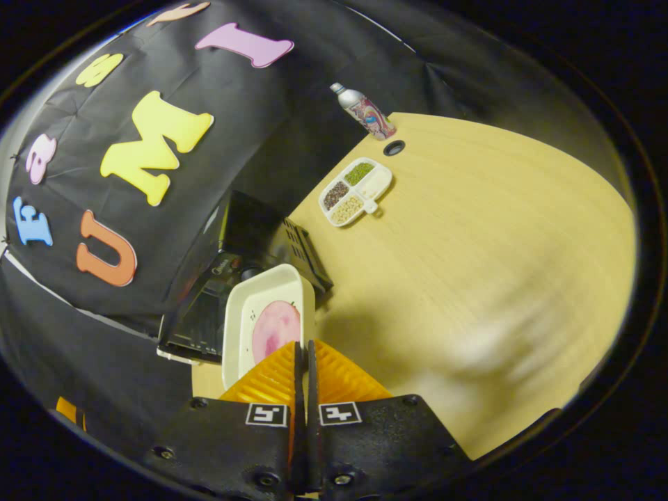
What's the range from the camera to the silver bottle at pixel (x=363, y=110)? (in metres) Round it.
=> about 0.38 metres
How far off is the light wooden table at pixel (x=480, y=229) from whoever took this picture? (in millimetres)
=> about 232 millimetres
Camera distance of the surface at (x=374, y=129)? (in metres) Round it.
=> about 0.42 metres
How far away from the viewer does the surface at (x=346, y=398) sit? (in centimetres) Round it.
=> about 8 centimetres
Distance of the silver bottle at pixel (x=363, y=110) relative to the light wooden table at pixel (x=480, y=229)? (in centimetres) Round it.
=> about 36 centimetres
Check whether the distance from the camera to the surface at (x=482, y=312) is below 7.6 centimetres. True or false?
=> false
